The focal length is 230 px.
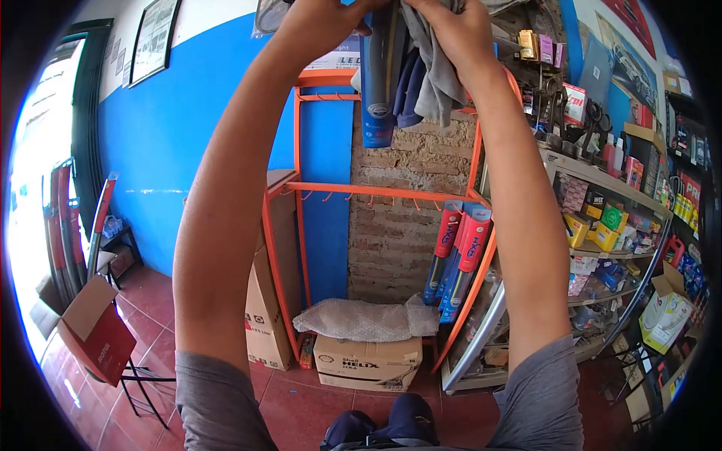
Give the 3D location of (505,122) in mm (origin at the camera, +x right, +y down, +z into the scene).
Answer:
(132, -96, 173)

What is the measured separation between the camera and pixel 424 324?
82.0cm

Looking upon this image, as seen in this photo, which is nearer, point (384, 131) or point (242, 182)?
point (242, 182)

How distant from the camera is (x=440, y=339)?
108.0 centimetres

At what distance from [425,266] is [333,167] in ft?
1.998

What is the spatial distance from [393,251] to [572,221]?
2.444ft

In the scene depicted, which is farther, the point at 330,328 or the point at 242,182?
the point at 330,328

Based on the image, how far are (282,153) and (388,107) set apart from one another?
61.0 centimetres

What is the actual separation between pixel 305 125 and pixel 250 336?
0.905 metres

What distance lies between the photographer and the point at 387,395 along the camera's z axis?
2.777 ft

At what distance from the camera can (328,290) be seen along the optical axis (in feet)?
3.689

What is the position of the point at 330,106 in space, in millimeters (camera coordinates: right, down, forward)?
(-124, -429, 757)

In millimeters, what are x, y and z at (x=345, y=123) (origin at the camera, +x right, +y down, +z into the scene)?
(-69, -365, 779)

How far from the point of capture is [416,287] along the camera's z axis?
1101mm

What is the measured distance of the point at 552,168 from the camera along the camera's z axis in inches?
14.81

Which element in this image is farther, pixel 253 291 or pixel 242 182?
pixel 253 291

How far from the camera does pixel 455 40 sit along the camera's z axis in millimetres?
152

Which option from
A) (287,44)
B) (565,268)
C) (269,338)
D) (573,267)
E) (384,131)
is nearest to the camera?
(287,44)

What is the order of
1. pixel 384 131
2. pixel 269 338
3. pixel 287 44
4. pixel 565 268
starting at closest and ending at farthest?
pixel 287 44 < pixel 565 268 < pixel 384 131 < pixel 269 338

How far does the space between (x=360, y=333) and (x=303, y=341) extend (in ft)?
1.547

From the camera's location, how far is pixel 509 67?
0.605 metres

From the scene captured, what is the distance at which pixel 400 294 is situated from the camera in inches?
44.92

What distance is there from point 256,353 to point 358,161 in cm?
100.0
